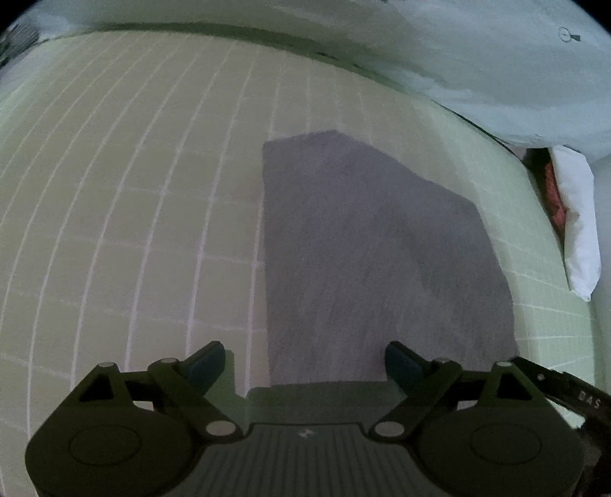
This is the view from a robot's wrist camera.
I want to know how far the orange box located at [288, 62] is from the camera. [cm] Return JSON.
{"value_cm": null}

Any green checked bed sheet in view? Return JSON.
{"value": true}

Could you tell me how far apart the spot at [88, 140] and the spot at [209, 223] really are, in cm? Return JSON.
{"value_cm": 15.4}

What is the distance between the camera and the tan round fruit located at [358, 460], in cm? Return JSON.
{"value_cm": null}

